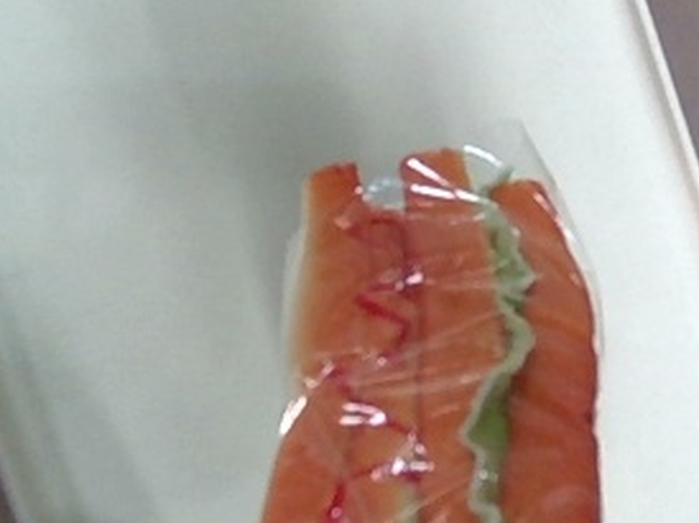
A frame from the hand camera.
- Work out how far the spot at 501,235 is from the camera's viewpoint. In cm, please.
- The spot at 501,235 sits about 16.0 centimetres away.
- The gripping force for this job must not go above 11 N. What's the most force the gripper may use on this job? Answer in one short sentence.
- The gripper may use at most 11 N.
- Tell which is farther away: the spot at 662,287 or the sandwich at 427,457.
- My answer is the spot at 662,287.
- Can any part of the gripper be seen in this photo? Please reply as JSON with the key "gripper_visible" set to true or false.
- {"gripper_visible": false}
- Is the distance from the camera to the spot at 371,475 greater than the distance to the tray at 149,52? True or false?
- False
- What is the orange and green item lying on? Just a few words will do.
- on a pale tray
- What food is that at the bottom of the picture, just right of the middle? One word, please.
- Sandwich
